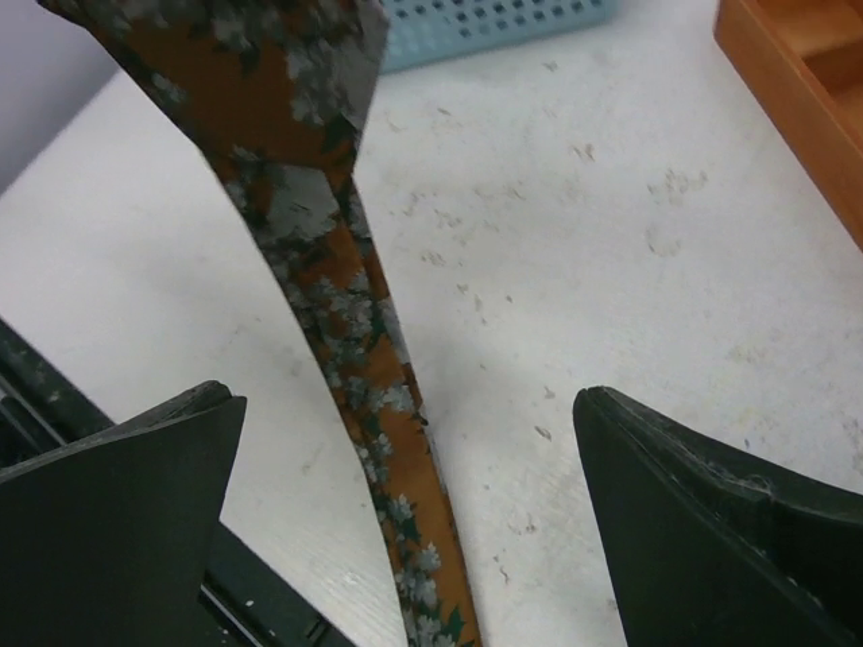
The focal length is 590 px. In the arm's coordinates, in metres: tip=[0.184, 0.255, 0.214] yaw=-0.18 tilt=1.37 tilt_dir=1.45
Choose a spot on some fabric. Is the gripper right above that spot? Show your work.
Fabric: pixel (255, 70)
Spot straight below the gripper: (515, 525)
Error right in the picture: about -0.045 m
Error up in the picture: about 0.108 m
Picture right, in the arm's axes = (cos(yaw), sin(yaw)) = (cos(-0.18), sin(-0.18)) = (0.984, -0.179)
Picture up, in the arm's axes = (-sin(yaw), cos(yaw)) = (0.179, 0.984)
Move = error right * picture right + error up * picture up = -0.045 * (0.984, -0.179) + 0.108 * (0.179, 0.984) = (-0.025, 0.114) m
New position = tip + move = (0.184, 0.255) + (-0.025, 0.114) = (0.159, 0.369) m
Length of the move = sqrt((-0.025)^2 + 0.114^2) = 0.117 m
Lined up (within 0.02 m)? 0.117 >= 0.02, so no
